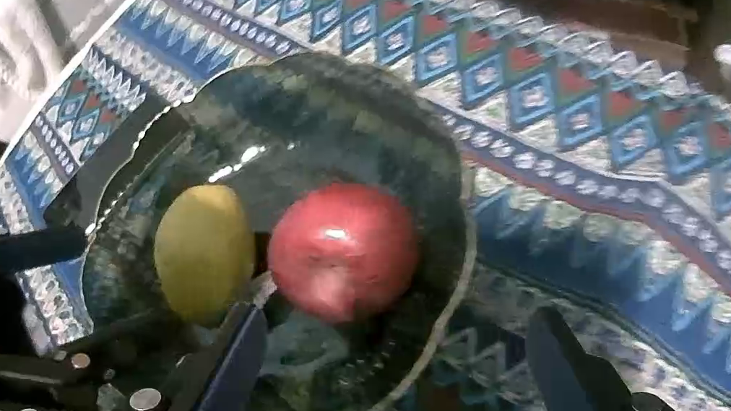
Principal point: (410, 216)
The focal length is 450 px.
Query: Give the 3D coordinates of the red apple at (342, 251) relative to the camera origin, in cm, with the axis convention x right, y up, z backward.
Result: [-2.3, -2.3, -19.8]
